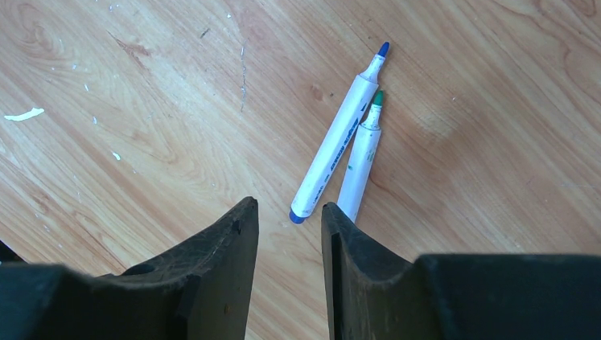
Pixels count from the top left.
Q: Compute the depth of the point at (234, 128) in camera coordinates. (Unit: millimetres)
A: 207
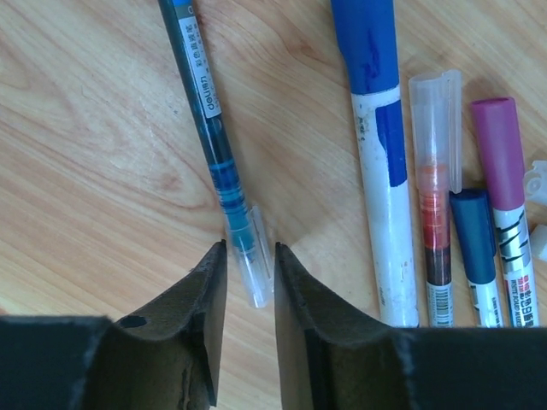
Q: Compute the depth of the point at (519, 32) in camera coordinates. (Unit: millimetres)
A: 119
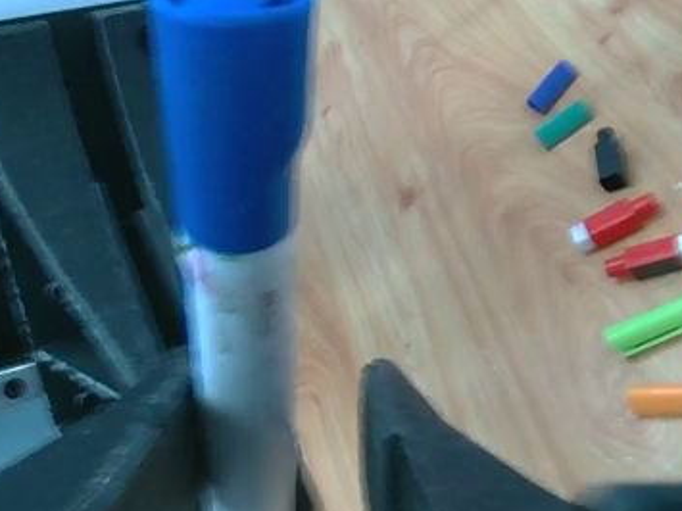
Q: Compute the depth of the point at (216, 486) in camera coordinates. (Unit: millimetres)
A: 137
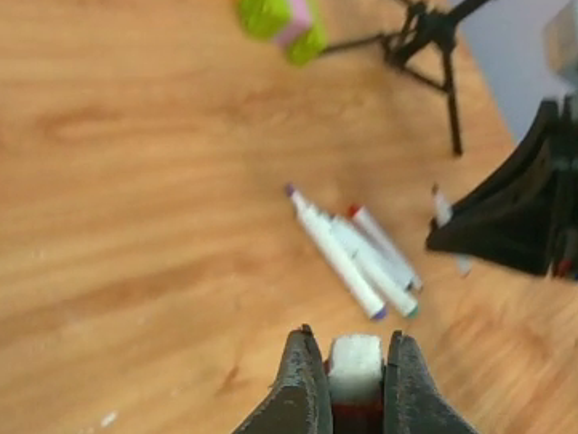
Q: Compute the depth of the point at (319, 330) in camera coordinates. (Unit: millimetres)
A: 438
